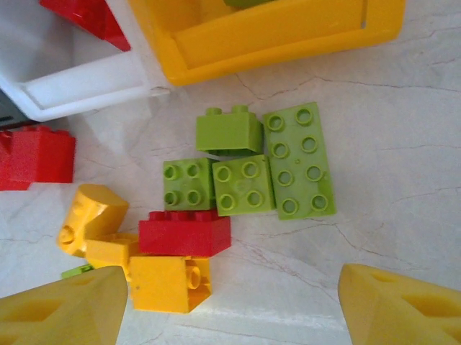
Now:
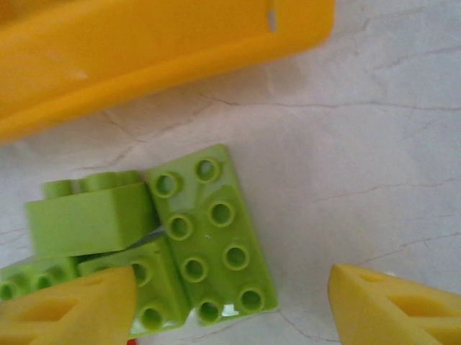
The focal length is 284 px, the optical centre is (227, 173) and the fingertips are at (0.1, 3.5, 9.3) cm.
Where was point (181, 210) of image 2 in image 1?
[283, 139]
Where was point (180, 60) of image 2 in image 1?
[305, 41]
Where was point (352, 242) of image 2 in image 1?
[398, 182]
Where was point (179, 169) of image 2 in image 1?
[286, 113]
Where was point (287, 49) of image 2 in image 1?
[370, 40]
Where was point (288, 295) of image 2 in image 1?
[343, 214]
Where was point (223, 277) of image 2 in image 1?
[303, 184]
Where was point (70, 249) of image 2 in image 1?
[218, 145]
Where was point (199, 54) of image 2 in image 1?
[317, 39]
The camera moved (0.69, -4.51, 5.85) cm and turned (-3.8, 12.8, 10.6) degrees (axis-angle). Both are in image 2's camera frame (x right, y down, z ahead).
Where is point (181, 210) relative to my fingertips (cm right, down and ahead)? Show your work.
Match in image 1: (283, 139)
Lens distortion: small
Corrected for the turn = (283, 139) rotated by (3.8, -12.8, -10.6) degrees = (211, 117)
Shift in y = 117 - 210 = -93 px
Pixels from centre = 117 - 173 = -56 px
Depth = (focal length * move down - pixels from centre * move ahead) / shift = (284 * (-4.51) - (-56) * 5.85) / (-93) = (-1280.84 - (-327.6)) / (-93) = -953.24 / (-93) = 10.2 cm
Right of the camera = (x - centre x) * depth / focal length = (181 - 227) * 10.2 / 284 = -1.7 cm
Down from the camera = (y - centre y) * depth / focal length = (210 - 173) * 10.2 / 284 = 1.3 cm
From the fingertips = (right, down, depth) - fingertips = (-1.7, 1.3, 10.2) - (0.1, 3.5, 9.3) = (-1.8, -2.2, 0.9) cm
Would the fingertips close on that exact spot? no
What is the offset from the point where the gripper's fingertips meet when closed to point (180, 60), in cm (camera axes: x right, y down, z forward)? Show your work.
Match in image 1: (305, 41)
Lens distortion: small
Corrected for the turn = (305, 41) rotated by (3.8, -12.8, -10.6) degrees = (214, 15)
Shift in y = 15 - 60 = -45 px
Pixels from centre = 15 - 173 = -158 px
Depth = (focal length * move down - pixels from centre * move ahead) / shift = (284 * (-4.51) - (-158) * 5.85) / (-45) = (-1280.84 - (-924.3)) / (-45) = -356.54 / (-45) = 7.9 cm
Right of the camera = (x - centre x) * depth / focal length = (180 - 227) * 7.9 / 284 = -1.3 cm
Down from the camera = (y - centre y) * depth / focal length = (60 - 173) * 7.9 / 284 = -3.1 cm
From the fingertips = (right, down, depth) - fingertips = (-1.3, -3.1, 7.9) - (0.1, 3.5, 9.3) = (-1.4, -6.6, -1.4) cm
Would the fingertips close on that exact spot? no
